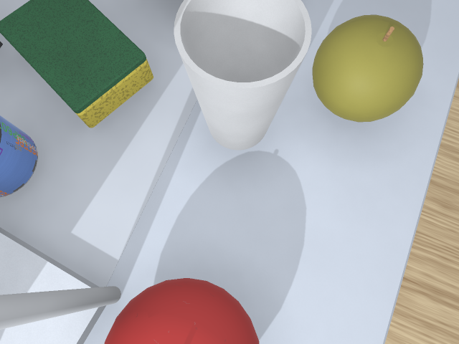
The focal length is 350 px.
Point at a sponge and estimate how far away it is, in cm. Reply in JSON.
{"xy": [78, 54], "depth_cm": 24.8}
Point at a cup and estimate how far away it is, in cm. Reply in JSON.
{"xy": [241, 56], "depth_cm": 22.8}
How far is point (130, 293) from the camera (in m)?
0.232
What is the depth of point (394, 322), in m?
0.781
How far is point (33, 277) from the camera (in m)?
0.221
